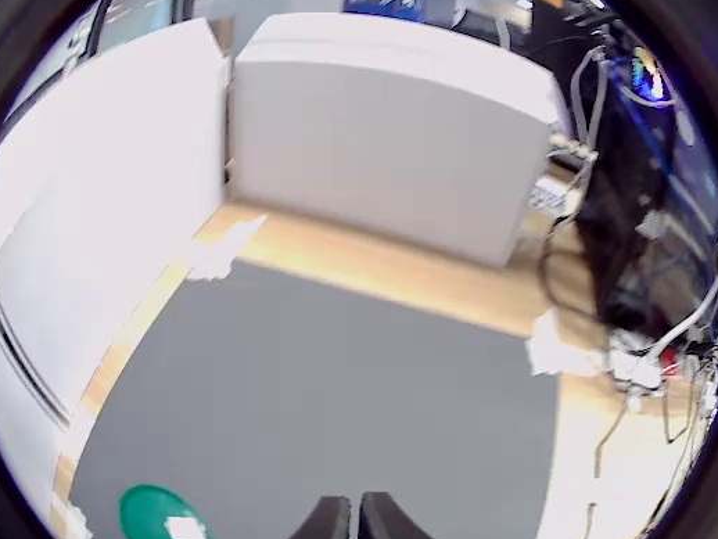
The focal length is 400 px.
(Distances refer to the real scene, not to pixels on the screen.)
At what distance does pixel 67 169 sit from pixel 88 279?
10.6 cm

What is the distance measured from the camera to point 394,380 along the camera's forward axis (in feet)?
1.027

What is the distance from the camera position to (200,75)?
1.043 feet

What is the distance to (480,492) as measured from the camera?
0.237 metres

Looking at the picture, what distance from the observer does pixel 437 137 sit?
1.152 feet

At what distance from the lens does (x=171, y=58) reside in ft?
0.849

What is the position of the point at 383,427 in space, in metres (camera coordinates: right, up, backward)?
(0.019, -0.120, -0.280)

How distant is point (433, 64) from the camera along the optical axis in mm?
311

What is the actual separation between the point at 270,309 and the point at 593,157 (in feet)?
1.584

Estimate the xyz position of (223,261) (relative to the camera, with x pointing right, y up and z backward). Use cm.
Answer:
(-14.2, 1.0, -39.8)

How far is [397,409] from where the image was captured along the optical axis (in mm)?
293

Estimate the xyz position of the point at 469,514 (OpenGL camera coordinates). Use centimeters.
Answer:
(8.4, -18.1, -22.1)

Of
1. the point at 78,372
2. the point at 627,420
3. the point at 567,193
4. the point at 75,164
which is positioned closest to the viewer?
the point at 75,164

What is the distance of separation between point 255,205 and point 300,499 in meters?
0.360

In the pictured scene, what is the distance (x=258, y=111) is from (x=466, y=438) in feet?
1.256

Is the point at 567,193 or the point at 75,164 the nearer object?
the point at 75,164

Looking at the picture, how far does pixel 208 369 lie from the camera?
30.0 centimetres

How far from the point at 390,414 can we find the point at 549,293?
0.252 meters

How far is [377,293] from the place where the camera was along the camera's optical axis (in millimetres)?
385

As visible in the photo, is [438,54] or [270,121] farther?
[270,121]

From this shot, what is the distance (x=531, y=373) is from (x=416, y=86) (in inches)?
11.38

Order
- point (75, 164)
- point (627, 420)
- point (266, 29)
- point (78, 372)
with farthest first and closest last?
point (266, 29)
point (627, 420)
point (78, 372)
point (75, 164)
